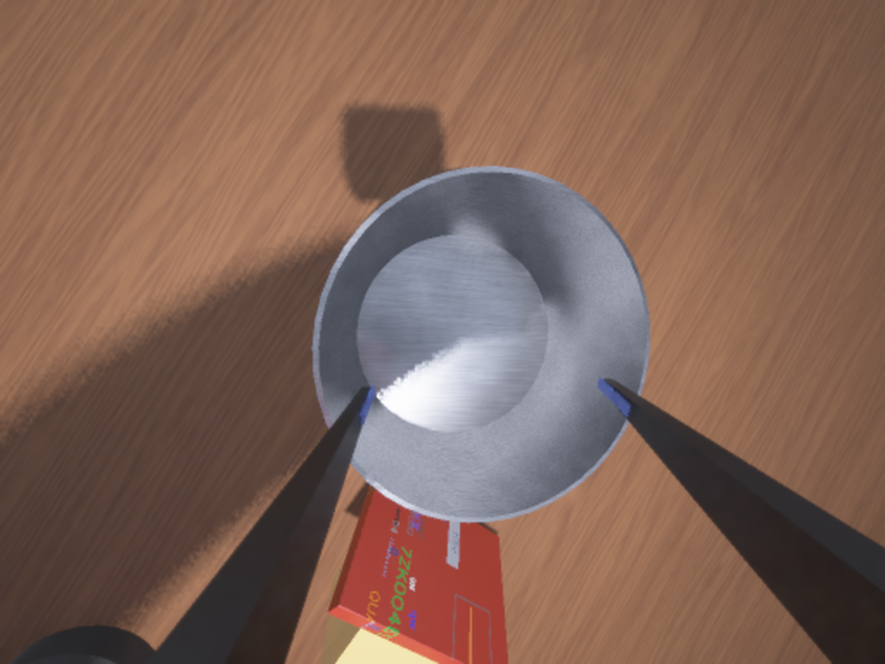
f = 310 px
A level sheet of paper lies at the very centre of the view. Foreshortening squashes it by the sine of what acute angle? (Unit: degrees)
76
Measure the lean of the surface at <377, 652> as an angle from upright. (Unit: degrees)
90
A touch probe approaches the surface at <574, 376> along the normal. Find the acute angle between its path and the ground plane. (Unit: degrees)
10
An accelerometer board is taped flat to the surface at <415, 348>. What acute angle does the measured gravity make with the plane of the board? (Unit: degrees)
90
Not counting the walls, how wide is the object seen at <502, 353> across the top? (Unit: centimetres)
17.7
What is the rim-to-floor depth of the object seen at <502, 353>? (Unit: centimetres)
8.1
